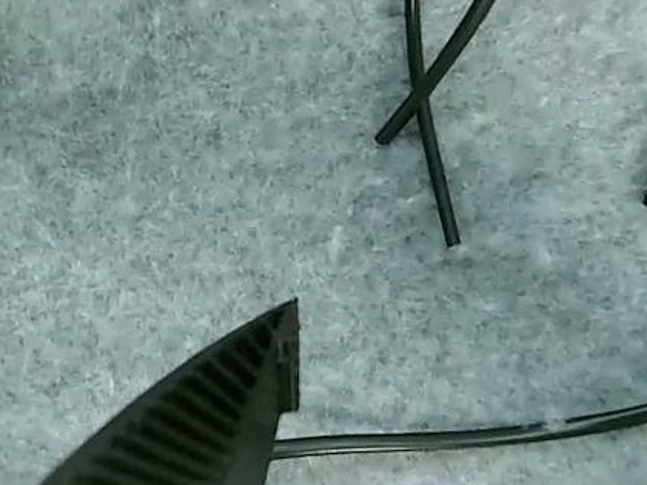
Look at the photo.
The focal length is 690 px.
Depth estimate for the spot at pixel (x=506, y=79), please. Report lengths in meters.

0.182 m

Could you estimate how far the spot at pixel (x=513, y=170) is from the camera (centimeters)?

18.7 cm

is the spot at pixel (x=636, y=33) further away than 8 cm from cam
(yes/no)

yes

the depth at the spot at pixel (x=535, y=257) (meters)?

0.192 m

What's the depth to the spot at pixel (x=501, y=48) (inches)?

7.1 in

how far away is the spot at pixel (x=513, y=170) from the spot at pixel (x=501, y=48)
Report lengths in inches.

1.3 in

